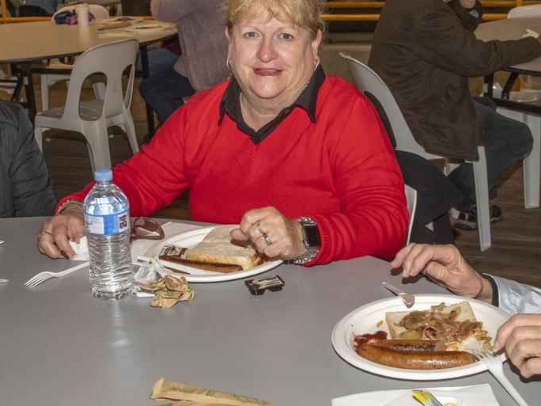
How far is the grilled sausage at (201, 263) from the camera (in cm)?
154.3
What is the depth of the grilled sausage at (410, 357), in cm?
117.3
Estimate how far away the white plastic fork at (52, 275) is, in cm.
154.6
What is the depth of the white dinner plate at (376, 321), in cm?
128.1
